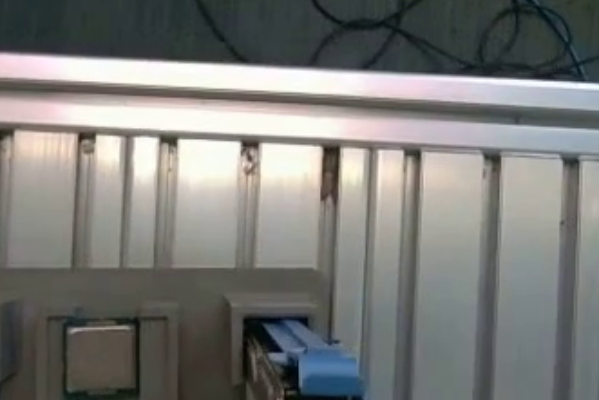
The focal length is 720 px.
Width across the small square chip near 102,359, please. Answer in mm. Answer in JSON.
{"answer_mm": 31}
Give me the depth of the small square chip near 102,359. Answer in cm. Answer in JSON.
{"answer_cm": 33.1}
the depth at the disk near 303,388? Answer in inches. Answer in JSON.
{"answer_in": 7.8}
